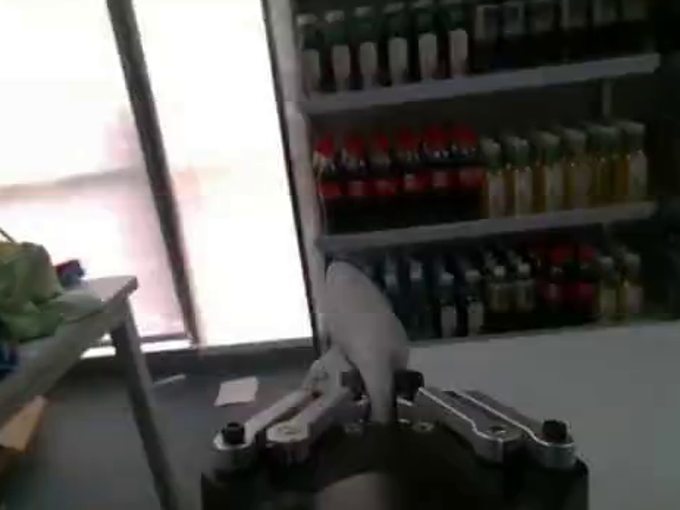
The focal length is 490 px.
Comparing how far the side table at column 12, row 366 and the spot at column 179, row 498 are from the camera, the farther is the spot at column 179, row 498.
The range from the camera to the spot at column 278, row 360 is 214 centimeters.
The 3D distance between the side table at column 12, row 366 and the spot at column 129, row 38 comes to 149 centimeters.
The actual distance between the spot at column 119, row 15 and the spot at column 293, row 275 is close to 114 centimeters.
